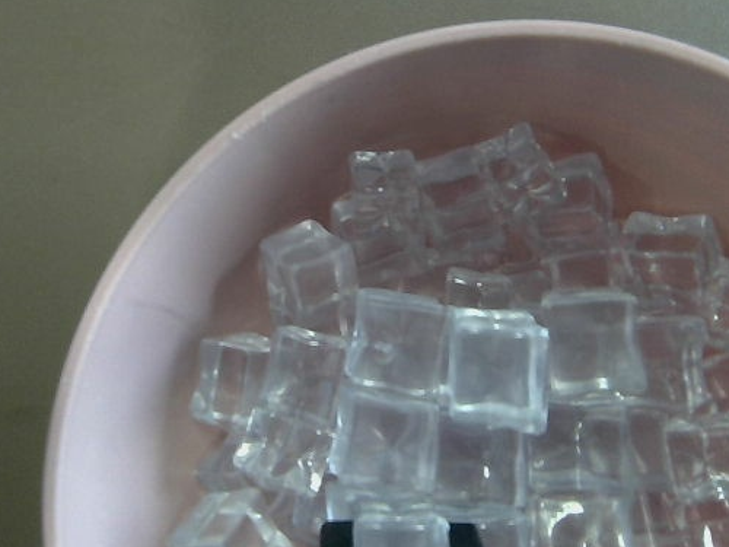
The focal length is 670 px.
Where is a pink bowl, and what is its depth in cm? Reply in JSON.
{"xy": [691, 132], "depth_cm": 16.0}
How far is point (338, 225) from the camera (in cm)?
19.3
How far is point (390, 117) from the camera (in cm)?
17.1
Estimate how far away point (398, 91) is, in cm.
15.7
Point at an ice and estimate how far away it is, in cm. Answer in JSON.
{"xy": [496, 365], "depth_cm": 17.1}
